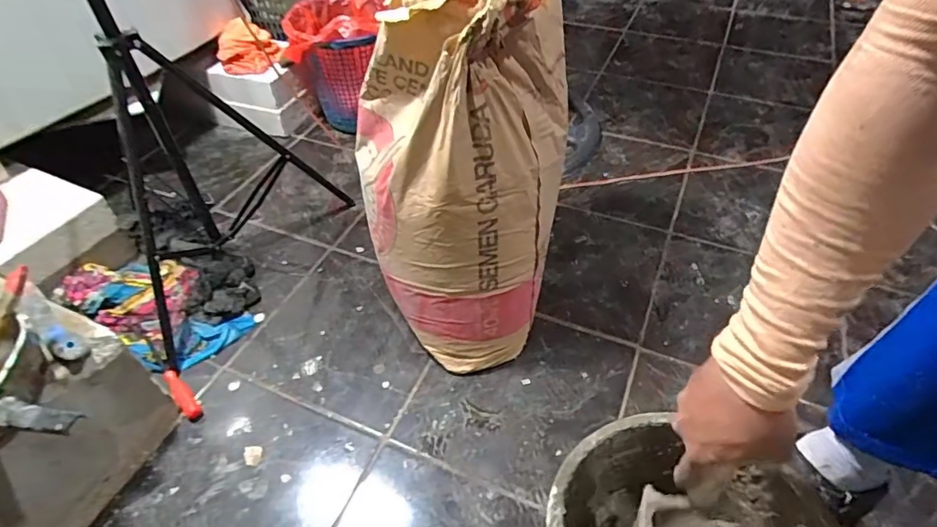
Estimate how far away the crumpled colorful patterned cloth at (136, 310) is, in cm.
92.2
